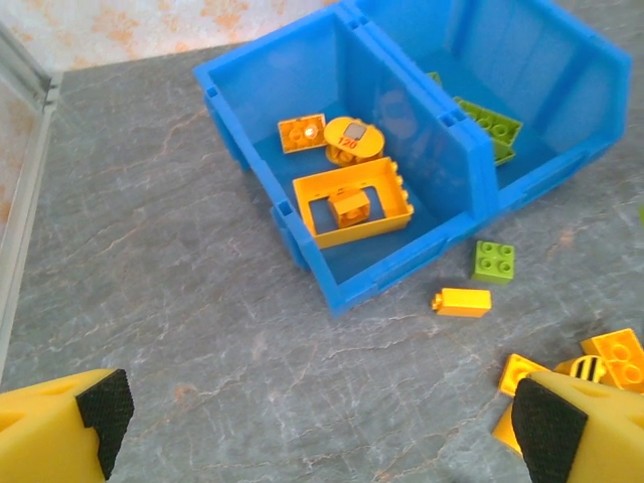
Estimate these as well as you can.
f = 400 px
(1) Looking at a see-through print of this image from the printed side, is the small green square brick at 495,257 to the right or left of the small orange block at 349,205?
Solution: right
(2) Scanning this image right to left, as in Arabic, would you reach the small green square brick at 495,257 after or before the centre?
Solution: before
